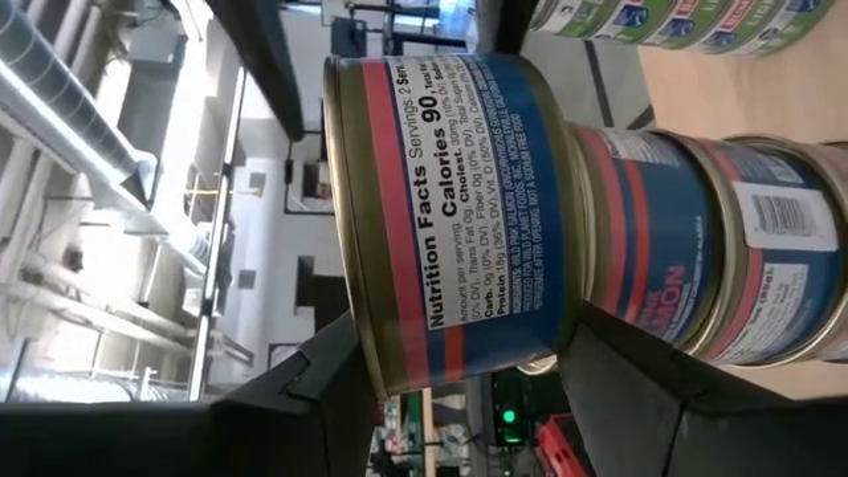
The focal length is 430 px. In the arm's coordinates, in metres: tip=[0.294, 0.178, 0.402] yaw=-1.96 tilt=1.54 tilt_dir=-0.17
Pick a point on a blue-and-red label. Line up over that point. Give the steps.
Blue-and-red label: pixel (657, 212)
Where the gripper would land: (681, 337)
Offset right in the image ≈ 0.028 m (measured in the arm's xy plane; from this camera angle, the point appears left of the landing spot)
Offset up in the image ≈ 0.015 m
Image right, in the arm's axes = (cos(yaw), sin(yaw)) = (cos(-1.96), sin(-1.96)) = (-0.379, -0.925)
Image up, in the arm's axes = (-sin(yaw), cos(yaw)) = (0.925, -0.379)
Move = offset right × image right + offset up × image up = 0.028 × (-0.379, -0.925) + 0.015 × (0.925, -0.379) = (0.003, -0.032) m
Target = tip + move = (0.294, 0.178) + (0.003, -0.032) = (0.297, 0.146) m
Distance to move = √(0.003² + (-0.032)²) = 0.032 m
Lined up before the move (within 0.02 m)? 0.032 ≥ 0.02, so no
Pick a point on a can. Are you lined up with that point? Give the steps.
Can: pixel (457, 199)
Where the gripper would land: (681, 337)
Offset right in the image ≈ 0.038 m (measured in the arm's xy plane; from this camera angle, the point appears left of the landing spot)
Offset up in the image ≈ -0.010 m (measured in the arm's xy plane; from this camera angle, the point appears above the landing spot)
Image right, in the arm's axes = (cos(yaw), sin(yaw)) = (cos(-1.96), sin(-1.96)) = (-0.379, -0.925)
Image up, in the arm's axes = (-sin(yaw), cos(yaw)) = (0.925, -0.379)
Move = offset right × image right + offset up × image up = 0.038 × (-0.379, -0.925) + (-0.010) × (0.925, -0.379) = (-0.024, -0.031) m
Target = tip + move = (0.294, 0.178) + (-0.024, -0.031) = (0.270, 0.147) m
Distance to move = √((-0.024)² + (-0.031)²) = 0.039 m
Lined up (within 0.02 m)? 0.039 ≥ 0.02, so no
